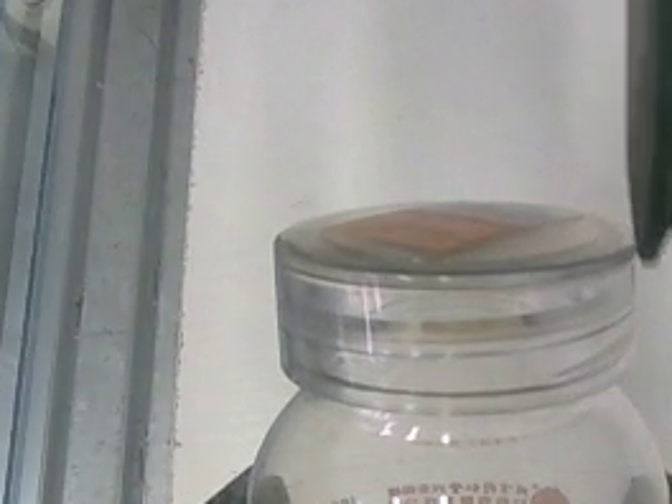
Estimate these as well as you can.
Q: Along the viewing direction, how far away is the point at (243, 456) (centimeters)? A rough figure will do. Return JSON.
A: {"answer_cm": 35}
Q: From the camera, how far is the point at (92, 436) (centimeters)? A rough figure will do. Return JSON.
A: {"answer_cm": 37}
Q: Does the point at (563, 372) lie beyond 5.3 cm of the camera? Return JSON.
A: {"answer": true}
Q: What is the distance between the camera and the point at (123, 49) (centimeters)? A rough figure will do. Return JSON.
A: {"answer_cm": 44}
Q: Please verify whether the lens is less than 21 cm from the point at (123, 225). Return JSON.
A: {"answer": false}
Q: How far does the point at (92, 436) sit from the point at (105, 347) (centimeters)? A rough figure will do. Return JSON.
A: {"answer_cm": 3}
